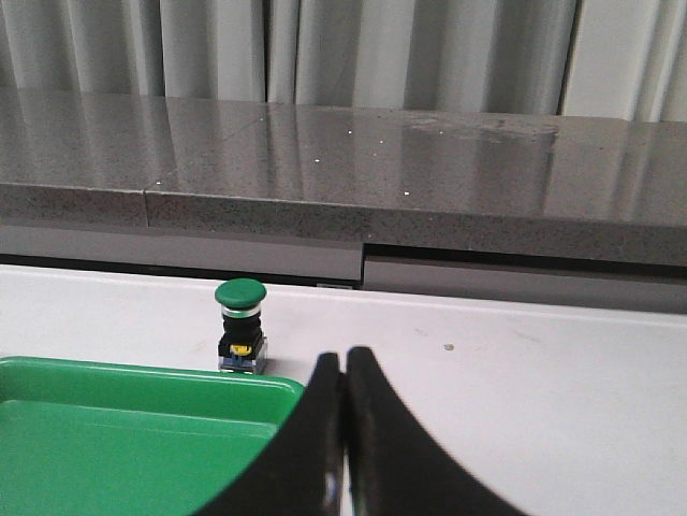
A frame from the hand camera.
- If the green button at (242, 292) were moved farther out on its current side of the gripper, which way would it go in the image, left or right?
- left
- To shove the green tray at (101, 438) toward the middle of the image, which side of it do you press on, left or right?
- left
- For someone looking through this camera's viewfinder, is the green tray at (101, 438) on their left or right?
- left
